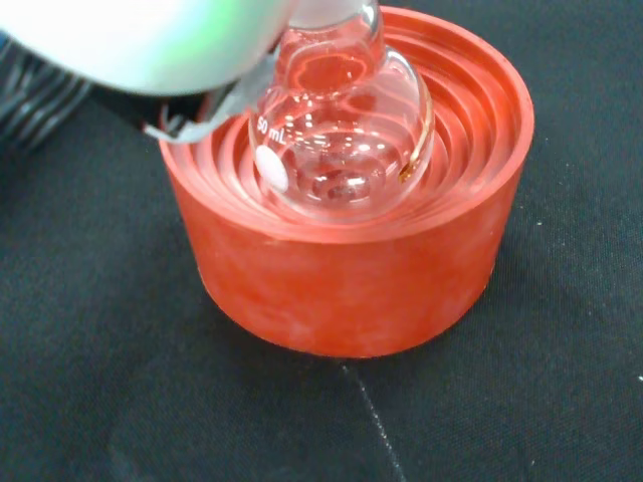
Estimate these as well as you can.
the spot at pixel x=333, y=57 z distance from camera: 14.0 cm.
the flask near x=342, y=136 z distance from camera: 14.9 cm.
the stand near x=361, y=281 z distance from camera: 13.9 cm.
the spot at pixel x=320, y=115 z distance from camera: 14.7 cm.
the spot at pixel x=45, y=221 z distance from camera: 19.8 cm.
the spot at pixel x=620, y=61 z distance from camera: 24.7 cm.
